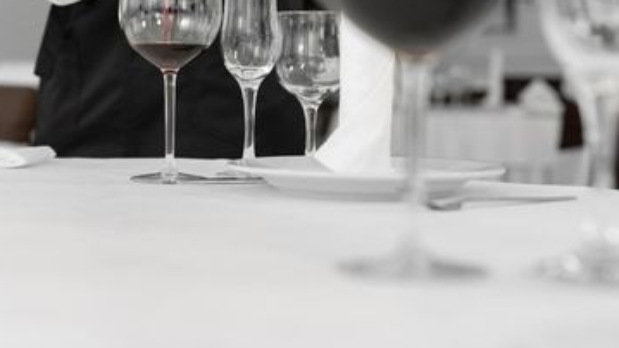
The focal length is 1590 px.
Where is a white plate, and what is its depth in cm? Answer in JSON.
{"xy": [366, 183], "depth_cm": 115.5}
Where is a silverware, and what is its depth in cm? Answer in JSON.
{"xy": [464, 200], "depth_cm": 114.4}
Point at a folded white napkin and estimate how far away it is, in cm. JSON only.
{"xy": [364, 52], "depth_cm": 121.1}
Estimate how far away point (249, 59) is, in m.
1.379
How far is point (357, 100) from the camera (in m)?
1.213
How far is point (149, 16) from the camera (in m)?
1.338
